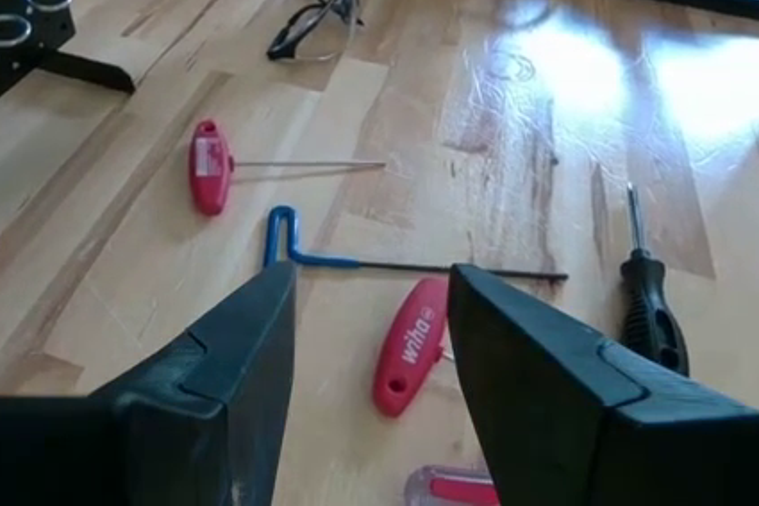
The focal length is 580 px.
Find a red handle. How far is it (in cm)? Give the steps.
Pixel: (411, 347)
Opposite edges: (387, 333), (438, 359)
Apparent span = sqrt((438 - 387)**2 + (359 - 333)**2) = 57 px
Physical span ~ 2.7 cm
Depth = focal length * physical span / apparent span = 580 * 2.7 / 57 = 27.5 cm
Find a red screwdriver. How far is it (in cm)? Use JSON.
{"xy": [213, 163], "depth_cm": 35.1}
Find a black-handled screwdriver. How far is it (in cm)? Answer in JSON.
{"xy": [652, 335], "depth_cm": 27.6}
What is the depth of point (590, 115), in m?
0.432
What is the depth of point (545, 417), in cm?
6.9
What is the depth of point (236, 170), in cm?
37.0
